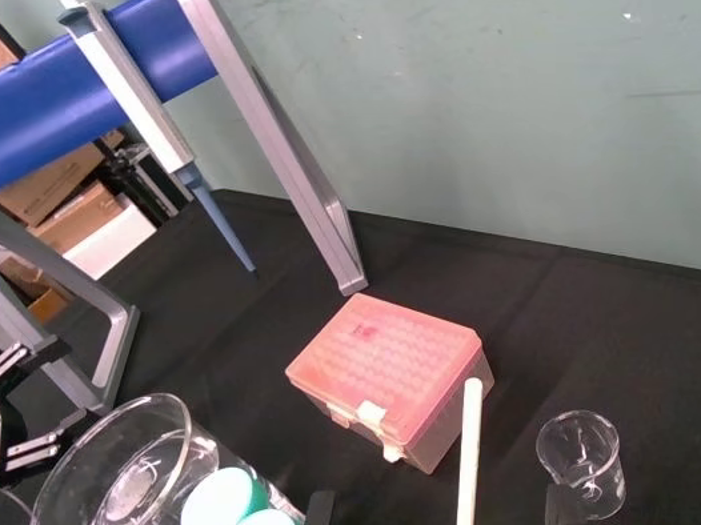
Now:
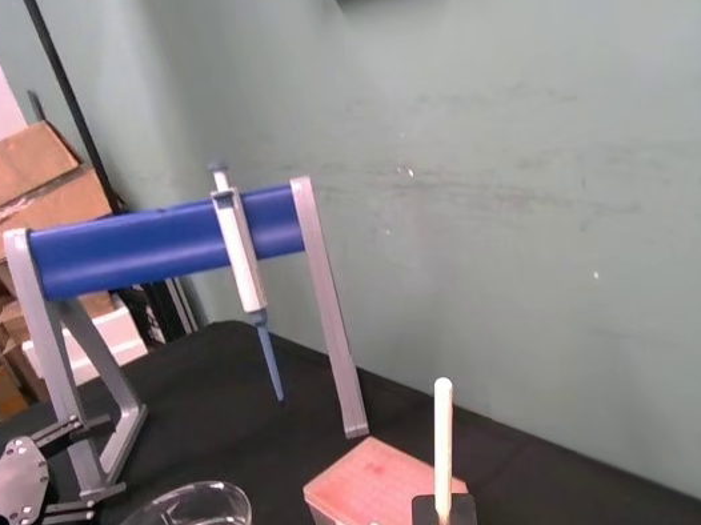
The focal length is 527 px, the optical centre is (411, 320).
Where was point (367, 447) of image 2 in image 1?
[354, 305]
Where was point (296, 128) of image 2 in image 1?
out of view
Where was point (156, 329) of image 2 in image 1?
hidden
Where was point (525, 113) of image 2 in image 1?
out of view
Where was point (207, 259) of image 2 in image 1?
[101, 116]
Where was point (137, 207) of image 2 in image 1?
hidden
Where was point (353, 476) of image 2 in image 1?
[341, 345]
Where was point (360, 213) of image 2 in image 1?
[322, 21]
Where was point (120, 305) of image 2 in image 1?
[127, 204]
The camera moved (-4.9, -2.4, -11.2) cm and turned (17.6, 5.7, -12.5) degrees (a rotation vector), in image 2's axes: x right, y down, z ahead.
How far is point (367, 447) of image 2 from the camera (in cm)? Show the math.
Match in image 1: (354, 305)
Lens distortion: small
With the camera's turn undone = (354, 305) rotated by (-17.6, -5.7, 12.5) degrees = (284, 452)
Disparity in x = 284 - 367 = -83 px
Pixels from centre = 284 - 411 = -127 px
Depth = (focal length * move right - pixels from centre * move ahead) / disparity = (527 * (-4.9) - (-127) * (-11.2)) / (-83) = (-2582.3 - 1422.4) / (-83) = -4004.7 / (-83) = 48.2 cm
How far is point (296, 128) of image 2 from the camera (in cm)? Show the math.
Match in image 1: out of view, so can't triangulate
Depth by eye ≈ 102.3 cm
